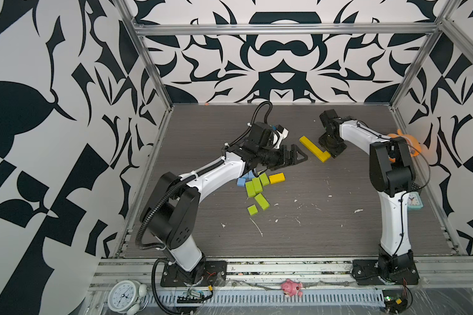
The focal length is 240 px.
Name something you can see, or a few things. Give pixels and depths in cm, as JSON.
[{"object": "yellow block", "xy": [274, 179], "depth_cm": 95.7}, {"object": "green block", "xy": [259, 198], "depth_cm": 90.2}, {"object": "small green cube", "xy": [252, 209], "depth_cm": 88.0}, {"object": "green block upright pair", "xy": [253, 187], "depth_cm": 93.1}]
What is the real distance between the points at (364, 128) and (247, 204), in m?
0.503
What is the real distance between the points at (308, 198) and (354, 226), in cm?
18.7
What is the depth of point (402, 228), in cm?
63.0
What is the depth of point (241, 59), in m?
1.075
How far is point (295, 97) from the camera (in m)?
1.246
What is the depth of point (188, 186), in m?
0.484
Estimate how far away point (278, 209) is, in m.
0.890
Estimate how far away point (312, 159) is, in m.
1.033
